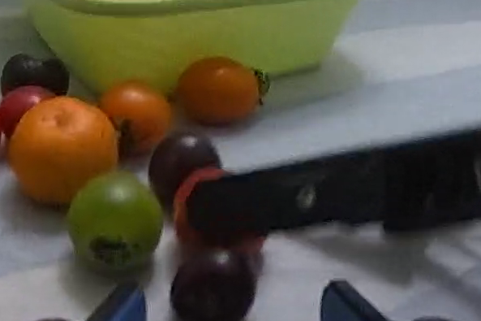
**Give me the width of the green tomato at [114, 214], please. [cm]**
2.8 centimetres

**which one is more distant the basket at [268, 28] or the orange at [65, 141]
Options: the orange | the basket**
the basket

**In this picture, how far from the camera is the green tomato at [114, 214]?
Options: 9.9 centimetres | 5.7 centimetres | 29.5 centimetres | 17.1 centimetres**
17.1 centimetres

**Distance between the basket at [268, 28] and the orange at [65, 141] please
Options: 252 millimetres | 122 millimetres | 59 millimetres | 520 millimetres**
122 millimetres

